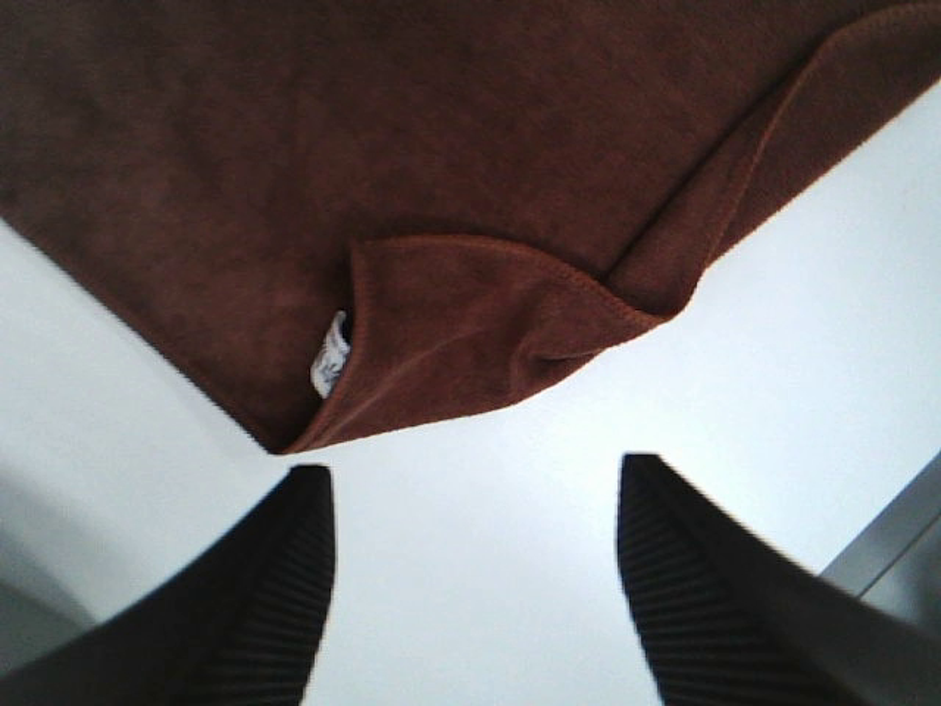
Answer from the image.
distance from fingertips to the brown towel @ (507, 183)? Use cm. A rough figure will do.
17
